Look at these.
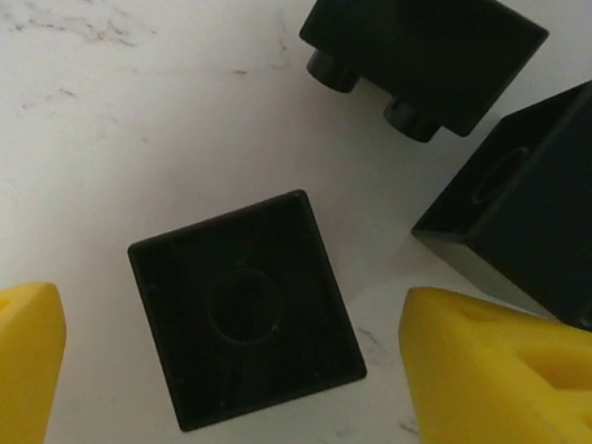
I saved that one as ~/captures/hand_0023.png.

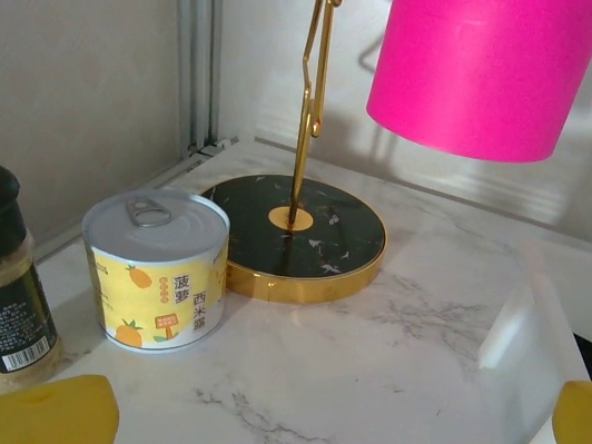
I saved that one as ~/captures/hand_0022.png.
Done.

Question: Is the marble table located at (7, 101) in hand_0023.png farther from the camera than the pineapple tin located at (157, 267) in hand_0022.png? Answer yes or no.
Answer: no

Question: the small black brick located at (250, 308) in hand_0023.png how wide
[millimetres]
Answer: 31

